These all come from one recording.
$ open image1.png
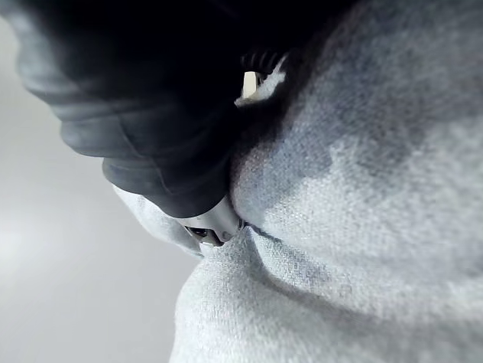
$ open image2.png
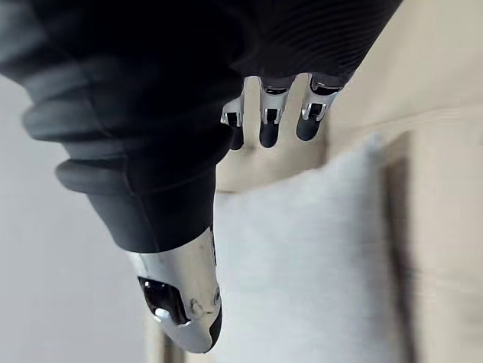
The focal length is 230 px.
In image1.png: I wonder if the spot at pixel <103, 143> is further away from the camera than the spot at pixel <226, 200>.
no

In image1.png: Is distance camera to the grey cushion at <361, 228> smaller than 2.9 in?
yes

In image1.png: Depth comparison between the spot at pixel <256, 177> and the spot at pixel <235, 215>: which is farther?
the spot at pixel <235, 215>

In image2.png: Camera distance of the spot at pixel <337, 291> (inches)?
11.7 in

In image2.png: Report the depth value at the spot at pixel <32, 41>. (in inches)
1.7 in

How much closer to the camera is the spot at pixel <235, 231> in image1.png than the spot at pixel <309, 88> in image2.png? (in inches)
1.8 in

